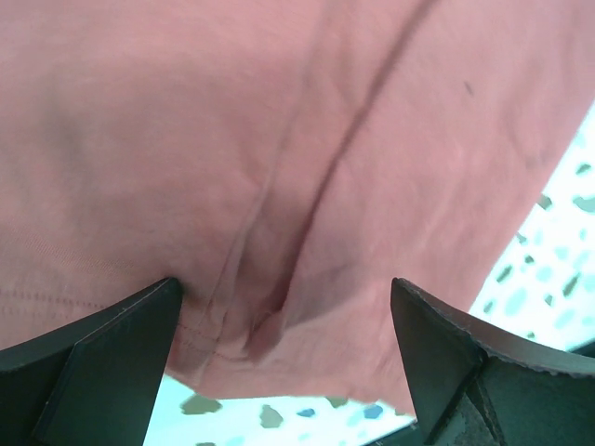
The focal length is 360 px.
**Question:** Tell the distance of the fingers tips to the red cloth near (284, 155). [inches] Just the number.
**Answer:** 2.1

